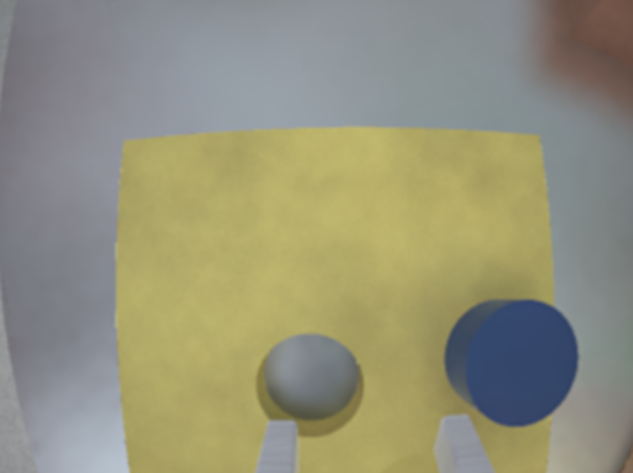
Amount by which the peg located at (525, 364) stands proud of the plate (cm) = 2.9
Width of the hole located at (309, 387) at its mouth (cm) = 4.6
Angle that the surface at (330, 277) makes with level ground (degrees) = 0
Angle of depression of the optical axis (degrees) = 82
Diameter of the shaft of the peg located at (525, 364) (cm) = 5.0
